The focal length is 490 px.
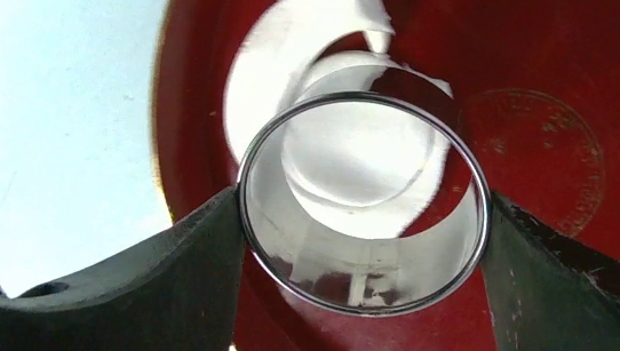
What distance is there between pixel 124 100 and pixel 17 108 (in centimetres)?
7.4

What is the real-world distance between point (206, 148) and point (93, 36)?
3.23 inches

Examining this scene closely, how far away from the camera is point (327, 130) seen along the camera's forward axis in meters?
0.187

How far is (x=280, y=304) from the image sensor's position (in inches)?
10.08

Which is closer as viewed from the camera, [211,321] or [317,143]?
[211,321]

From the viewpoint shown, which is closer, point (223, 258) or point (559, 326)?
point (559, 326)

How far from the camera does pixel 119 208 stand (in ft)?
0.922

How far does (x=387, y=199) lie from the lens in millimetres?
200

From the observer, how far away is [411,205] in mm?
201

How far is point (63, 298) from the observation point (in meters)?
0.075

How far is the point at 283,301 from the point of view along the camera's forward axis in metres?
0.255

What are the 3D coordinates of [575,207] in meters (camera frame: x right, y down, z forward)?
(0.105, 0.013, 0.184)

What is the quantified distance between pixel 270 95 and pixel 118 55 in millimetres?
92

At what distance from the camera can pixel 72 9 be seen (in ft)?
0.826

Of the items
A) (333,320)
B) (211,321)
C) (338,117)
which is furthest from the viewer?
(333,320)

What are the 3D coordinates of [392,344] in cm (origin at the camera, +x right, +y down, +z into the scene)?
(4.0, 8.1, 23.8)

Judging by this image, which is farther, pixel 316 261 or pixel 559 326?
pixel 316 261

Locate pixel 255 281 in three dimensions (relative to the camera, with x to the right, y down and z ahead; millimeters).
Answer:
(-26, 54, 258)

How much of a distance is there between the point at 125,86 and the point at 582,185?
21.6 cm

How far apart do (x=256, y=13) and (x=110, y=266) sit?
14.0 centimetres

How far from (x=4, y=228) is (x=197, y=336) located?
0.270 metres

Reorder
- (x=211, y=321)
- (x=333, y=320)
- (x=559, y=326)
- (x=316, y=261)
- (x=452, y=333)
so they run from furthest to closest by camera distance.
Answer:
(x=333, y=320), (x=452, y=333), (x=316, y=261), (x=211, y=321), (x=559, y=326)

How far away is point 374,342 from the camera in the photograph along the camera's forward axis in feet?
0.792
